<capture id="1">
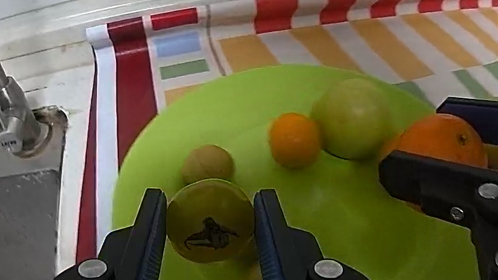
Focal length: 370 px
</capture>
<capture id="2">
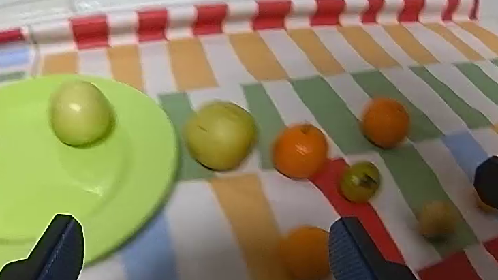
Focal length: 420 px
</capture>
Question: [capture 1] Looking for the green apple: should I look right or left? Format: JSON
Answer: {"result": "right"}

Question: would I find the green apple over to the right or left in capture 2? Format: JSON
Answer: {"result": "left"}

